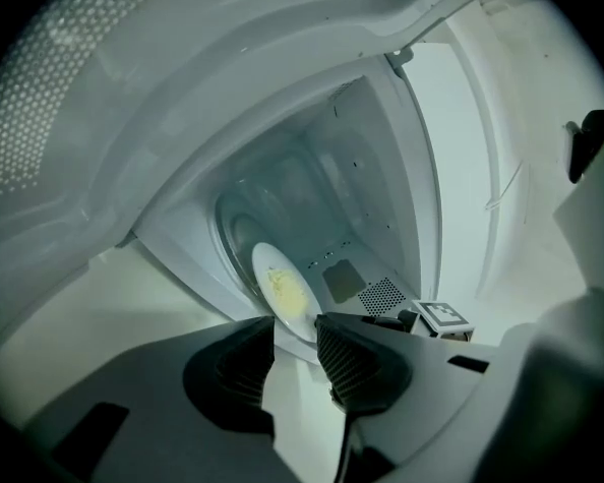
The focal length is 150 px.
Which is closer to the camera if you compare pixel (192, 264) and pixel (209, 305)? Answer: Pixel (192, 264).
Which is closer to the camera if you compare pixel (425, 307) and pixel (168, 159)? Answer: Pixel (168, 159).
Which is closer to the camera if you compare pixel (299, 358) and pixel (341, 113)? Answer: Pixel (341, 113).
Work out how far pixel (162, 306) is from the camera's viewpoint. Answer: About 10.3 cm.
Quick check: how far is pixel (425, 307) from pixel (168, 159)? Answer: About 28.8 cm.
